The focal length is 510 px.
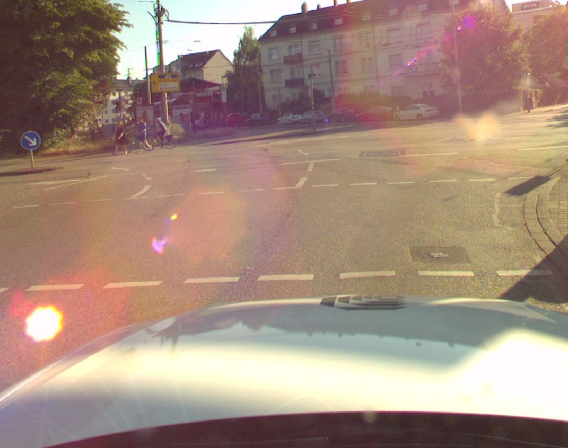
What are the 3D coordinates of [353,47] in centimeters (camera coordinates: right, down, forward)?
(991, -2442, 6933)

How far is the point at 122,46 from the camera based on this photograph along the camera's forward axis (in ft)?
111

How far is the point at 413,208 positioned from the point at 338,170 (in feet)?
14.1

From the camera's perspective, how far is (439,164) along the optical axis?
1089 centimetres

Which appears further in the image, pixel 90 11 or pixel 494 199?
pixel 90 11

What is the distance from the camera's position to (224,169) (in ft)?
43.6

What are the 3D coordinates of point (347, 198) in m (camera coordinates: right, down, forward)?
(1.01, -0.39, 8.04)

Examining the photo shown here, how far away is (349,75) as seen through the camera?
232 feet

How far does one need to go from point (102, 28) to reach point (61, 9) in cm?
357

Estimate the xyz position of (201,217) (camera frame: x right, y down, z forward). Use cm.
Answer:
(-111, -12, 769)

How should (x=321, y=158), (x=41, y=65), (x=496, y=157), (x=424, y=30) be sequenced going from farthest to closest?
(x=424, y=30) → (x=41, y=65) → (x=321, y=158) → (x=496, y=157)

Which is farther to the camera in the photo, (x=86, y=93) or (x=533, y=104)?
(x=533, y=104)

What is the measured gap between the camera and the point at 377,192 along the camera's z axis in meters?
8.35

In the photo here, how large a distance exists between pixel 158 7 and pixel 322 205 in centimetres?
2933

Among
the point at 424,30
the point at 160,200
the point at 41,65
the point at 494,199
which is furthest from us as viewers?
the point at 424,30

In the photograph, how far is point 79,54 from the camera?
3268 centimetres

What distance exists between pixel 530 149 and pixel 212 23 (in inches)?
948

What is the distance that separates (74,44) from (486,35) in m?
33.8

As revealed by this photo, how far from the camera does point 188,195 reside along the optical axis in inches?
381

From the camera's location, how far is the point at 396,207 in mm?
7200

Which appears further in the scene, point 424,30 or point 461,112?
point 424,30

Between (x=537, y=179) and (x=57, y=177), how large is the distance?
12670 mm

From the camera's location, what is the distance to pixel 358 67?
6957 cm
